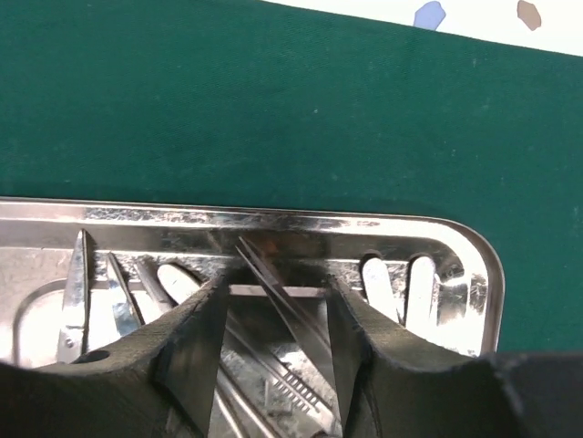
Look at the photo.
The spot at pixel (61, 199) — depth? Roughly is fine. about 145 mm
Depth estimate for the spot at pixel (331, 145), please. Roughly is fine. about 148 mm
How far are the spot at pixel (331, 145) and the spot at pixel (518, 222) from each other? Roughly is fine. about 91 mm
